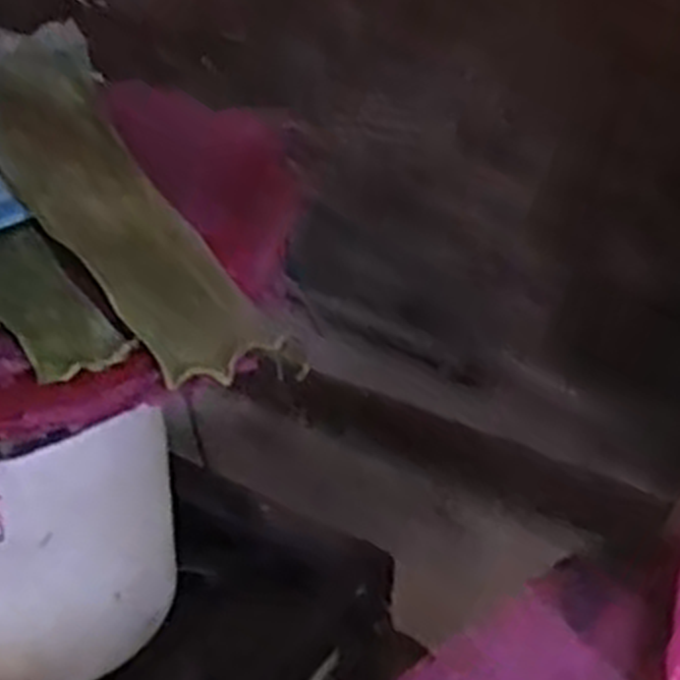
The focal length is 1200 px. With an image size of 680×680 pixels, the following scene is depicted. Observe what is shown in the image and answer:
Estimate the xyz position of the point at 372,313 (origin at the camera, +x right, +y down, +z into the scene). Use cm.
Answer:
(2.9, -2.3, 111.5)

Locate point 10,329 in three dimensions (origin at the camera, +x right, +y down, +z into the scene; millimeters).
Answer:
(-153, -5, 550)

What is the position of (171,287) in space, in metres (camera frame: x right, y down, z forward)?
(-0.081, -0.025, 0.581)

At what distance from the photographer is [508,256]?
103.0 centimetres

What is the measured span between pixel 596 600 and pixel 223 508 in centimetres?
27.2

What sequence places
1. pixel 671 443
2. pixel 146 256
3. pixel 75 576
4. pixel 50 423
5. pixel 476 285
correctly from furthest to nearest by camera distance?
pixel 476 285, pixel 671 443, pixel 75 576, pixel 146 256, pixel 50 423

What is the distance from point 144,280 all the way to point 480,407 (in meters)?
0.54

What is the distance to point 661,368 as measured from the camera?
0.93 metres

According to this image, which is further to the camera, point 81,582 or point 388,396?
point 388,396

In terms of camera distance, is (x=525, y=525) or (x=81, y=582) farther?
(x=525, y=525)

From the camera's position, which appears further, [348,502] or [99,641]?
[348,502]

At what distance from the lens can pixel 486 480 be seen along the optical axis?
1.08m

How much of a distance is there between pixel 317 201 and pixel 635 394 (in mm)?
335

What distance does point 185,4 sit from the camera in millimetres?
1080

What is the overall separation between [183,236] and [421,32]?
47.6 cm

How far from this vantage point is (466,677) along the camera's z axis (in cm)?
64.9

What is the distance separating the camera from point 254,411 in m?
1.18

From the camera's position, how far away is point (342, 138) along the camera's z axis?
1.08 meters

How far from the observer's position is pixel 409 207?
1.07 metres

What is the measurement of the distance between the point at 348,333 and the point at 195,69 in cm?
28.4

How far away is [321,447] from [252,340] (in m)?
0.65

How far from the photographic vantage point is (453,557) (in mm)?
1116

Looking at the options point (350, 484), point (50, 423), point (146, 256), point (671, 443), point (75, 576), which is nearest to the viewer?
point (50, 423)
